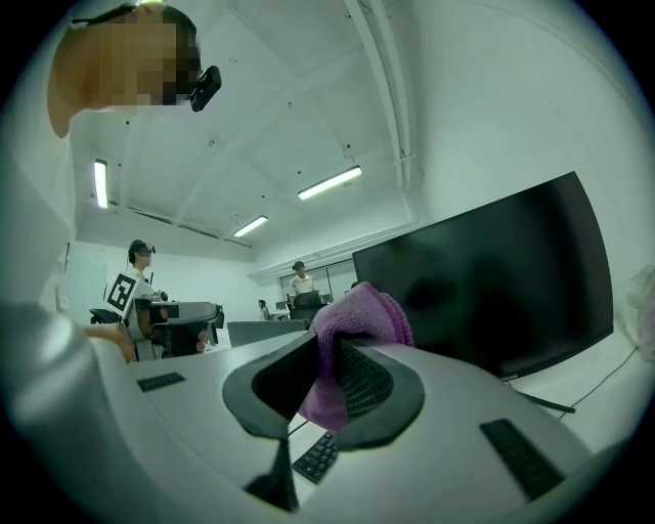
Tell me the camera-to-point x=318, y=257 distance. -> Approximately 13.1 feet.
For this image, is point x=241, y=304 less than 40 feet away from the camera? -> Yes
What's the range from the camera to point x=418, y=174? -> I'd estimate 9.0 feet.
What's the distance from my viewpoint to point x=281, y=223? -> 15.1 feet.
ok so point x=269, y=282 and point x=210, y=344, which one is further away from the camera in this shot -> Point x=269, y=282 is further away.
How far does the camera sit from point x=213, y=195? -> The camera is 9.5 feet from point x=213, y=195.
